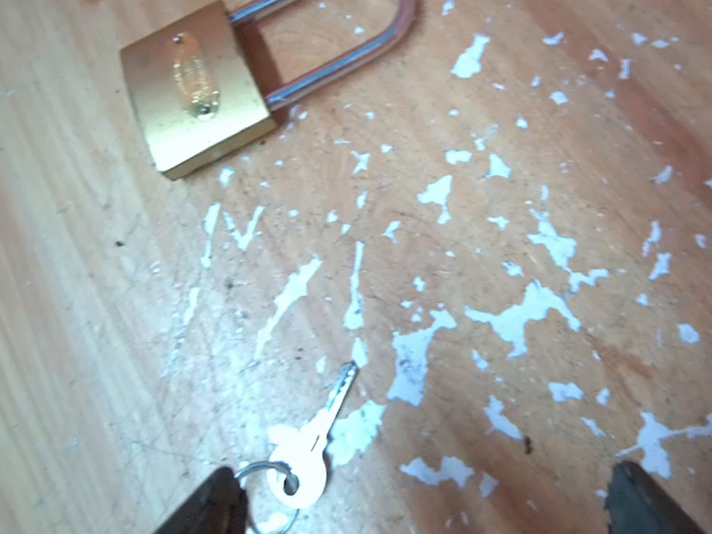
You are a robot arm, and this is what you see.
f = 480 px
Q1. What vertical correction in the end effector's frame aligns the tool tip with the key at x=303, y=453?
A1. 4.9 centimeters down.

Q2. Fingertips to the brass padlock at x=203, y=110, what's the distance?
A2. 14.6 centimeters.

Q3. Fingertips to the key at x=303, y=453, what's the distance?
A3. 7.7 centimeters.

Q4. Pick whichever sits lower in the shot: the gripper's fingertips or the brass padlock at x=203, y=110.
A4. The gripper's fingertips.

